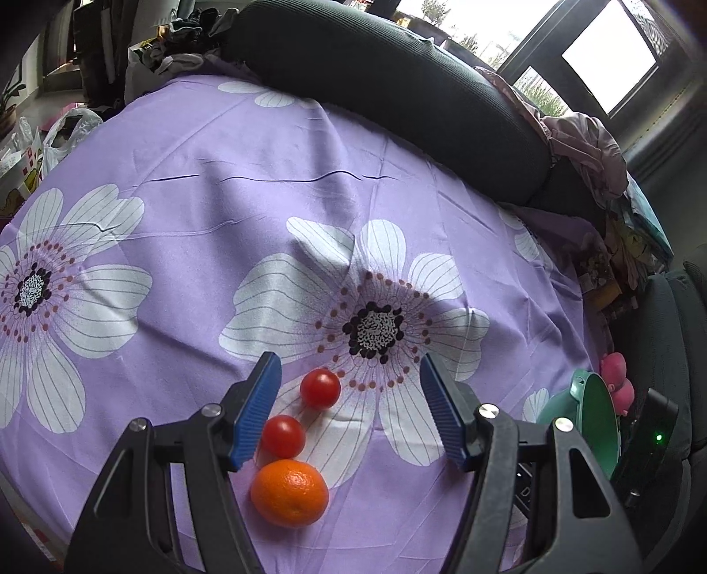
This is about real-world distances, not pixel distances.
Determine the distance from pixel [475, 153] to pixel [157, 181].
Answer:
527mm
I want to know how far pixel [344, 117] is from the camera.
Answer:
393mm
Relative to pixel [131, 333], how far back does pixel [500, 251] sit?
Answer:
248mm
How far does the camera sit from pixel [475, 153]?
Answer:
451mm
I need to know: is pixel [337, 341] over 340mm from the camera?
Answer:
no
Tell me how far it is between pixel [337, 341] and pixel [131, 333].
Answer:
155mm
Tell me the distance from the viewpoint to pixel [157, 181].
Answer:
195mm
